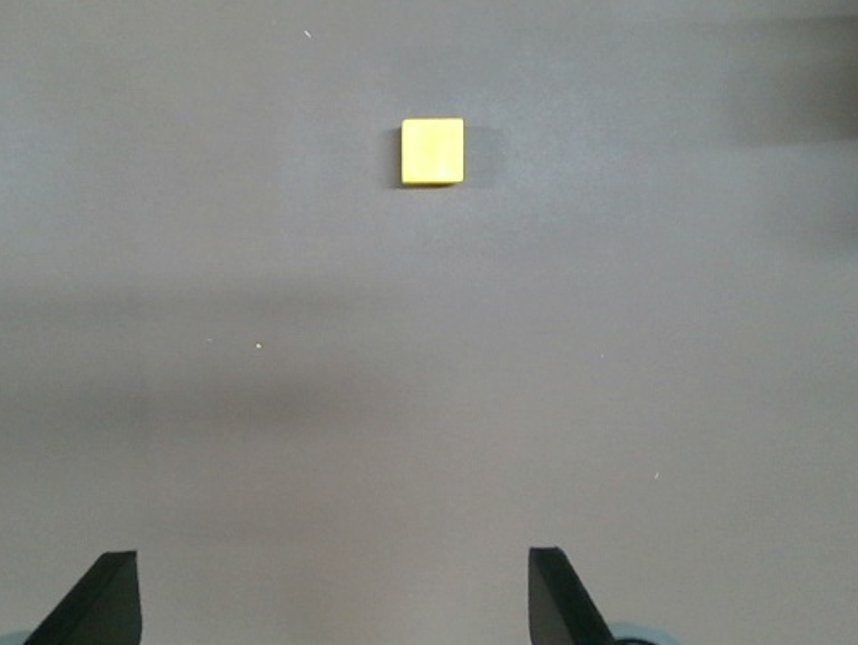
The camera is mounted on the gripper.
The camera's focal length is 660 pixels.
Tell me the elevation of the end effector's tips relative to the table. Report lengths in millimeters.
439
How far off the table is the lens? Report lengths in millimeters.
591
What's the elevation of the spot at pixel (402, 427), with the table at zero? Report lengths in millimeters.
0
